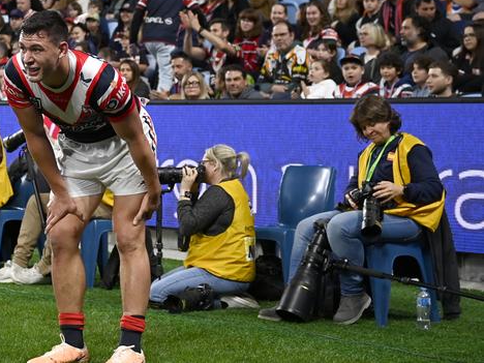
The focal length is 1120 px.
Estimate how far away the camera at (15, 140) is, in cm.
865.6
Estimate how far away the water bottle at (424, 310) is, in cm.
718.4
